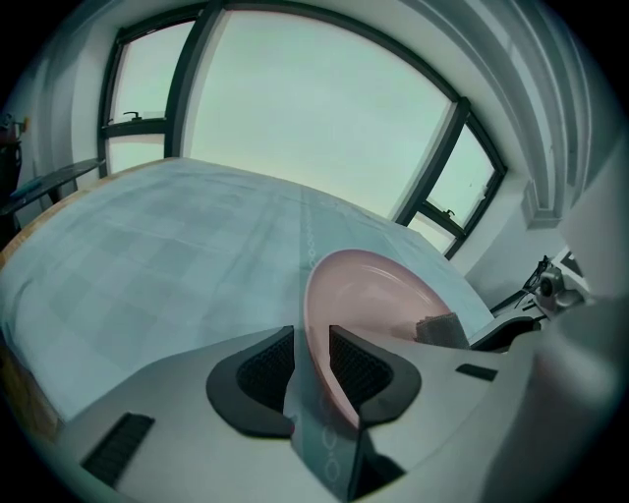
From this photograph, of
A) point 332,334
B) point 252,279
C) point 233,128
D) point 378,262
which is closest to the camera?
point 332,334

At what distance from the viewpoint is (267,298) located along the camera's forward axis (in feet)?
0.483

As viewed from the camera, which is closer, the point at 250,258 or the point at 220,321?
the point at 220,321

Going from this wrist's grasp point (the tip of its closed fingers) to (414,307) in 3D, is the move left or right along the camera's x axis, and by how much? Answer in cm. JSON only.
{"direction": "right", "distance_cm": 14.4}

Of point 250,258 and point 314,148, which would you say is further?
point 314,148

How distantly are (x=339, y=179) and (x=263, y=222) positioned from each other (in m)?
0.785

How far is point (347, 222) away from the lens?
422mm

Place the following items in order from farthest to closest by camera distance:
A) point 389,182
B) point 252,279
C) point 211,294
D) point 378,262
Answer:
1. point 389,182
2. point 378,262
3. point 252,279
4. point 211,294

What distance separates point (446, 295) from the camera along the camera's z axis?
0.302 m

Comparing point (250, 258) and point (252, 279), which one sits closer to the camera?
point (252, 279)

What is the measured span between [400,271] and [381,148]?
90.1cm

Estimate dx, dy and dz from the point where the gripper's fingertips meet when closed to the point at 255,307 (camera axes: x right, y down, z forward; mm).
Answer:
(-65, 0, 24)

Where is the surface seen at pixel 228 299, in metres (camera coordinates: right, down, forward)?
(-0.083, 0.045, 0.129)

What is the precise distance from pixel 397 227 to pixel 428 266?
29.0 centimetres

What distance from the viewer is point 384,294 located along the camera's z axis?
204 millimetres

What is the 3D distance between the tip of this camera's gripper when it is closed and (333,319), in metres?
0.040

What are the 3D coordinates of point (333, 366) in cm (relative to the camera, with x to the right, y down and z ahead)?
(1.5, 8.6, 9.4)

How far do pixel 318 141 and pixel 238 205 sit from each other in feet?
2.441

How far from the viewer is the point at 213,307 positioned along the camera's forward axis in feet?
0.379

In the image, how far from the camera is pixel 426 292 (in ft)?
0.668

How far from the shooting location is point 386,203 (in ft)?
3.252

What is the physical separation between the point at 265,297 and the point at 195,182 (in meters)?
0.373

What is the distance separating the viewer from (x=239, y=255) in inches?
6.93

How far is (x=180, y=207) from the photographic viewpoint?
0.661 ft

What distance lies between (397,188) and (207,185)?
1092 millimetres

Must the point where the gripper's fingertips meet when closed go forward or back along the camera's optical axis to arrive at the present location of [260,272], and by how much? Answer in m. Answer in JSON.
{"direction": "forward", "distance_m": 0.060}

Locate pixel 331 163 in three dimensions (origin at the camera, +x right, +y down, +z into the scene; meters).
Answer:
(0.107, -0.542, 0.822)
